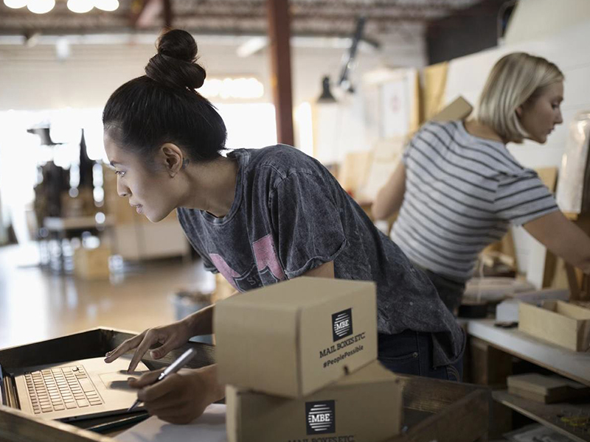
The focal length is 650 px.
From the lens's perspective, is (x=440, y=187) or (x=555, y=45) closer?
(x=440, y=187)

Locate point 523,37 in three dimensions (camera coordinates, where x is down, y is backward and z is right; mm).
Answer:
(-943, -3332, 1174)

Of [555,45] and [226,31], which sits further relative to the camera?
[226,31]

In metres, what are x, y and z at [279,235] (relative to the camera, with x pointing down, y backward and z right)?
(0.03, -1.15, -0.03)

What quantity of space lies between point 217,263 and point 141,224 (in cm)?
756

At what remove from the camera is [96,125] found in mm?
12016

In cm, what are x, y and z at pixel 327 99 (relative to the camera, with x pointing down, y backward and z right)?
(-135, -722, 37)

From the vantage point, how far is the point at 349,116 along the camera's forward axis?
7.36m

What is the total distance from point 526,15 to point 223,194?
263 centimetres

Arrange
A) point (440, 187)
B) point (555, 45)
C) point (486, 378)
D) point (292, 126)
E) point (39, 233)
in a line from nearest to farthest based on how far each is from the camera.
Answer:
point (440, 187)
point (486, 378)
point (555, 45)
point (292, 126)
point (39, 233)

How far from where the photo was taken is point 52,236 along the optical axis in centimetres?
1049

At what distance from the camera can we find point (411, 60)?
46.2ft

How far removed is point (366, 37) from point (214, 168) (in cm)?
1046

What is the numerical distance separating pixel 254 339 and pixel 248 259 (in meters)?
0.50

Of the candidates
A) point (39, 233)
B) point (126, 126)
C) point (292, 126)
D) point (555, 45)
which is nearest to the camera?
point (126, 126)

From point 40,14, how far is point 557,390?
11.2m

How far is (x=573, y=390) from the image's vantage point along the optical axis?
7.48ft

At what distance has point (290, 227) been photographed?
1132 mm

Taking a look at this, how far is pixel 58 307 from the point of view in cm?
644

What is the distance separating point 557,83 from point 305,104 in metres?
11.5

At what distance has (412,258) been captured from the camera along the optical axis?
210cm

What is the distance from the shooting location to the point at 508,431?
245 cm
